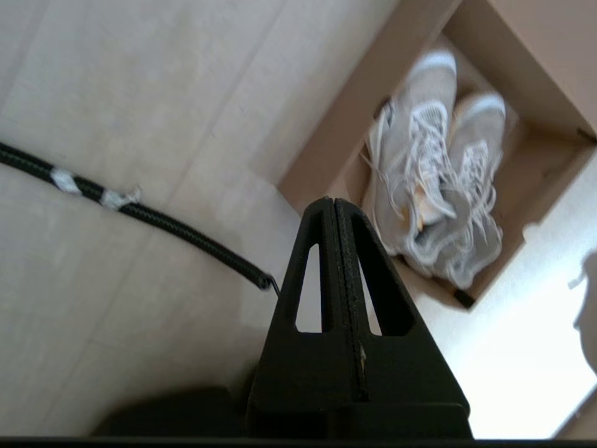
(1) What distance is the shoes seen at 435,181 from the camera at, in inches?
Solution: Around 21.3 inches.
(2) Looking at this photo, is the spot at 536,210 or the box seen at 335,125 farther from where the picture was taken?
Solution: The spot at 536,210, by depth.
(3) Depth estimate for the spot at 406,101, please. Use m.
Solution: Somewhere near 0.521 meters.
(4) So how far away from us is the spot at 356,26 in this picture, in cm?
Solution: I'd say 52.0 centimeters.
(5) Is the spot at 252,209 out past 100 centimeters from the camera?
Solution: nope
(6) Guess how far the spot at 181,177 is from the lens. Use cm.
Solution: Estimated at 52.7 centimeters.
